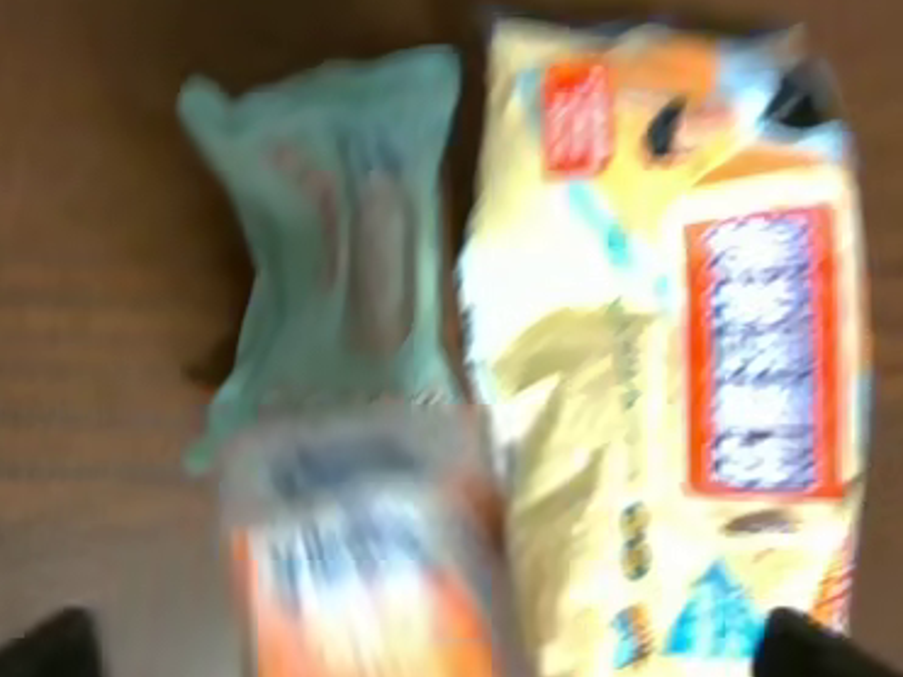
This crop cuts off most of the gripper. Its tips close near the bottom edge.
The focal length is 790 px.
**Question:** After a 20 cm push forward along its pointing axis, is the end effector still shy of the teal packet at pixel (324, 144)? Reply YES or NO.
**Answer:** NO

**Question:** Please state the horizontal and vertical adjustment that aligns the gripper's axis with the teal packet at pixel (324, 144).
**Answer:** 0.9 in left / 1.5 in up

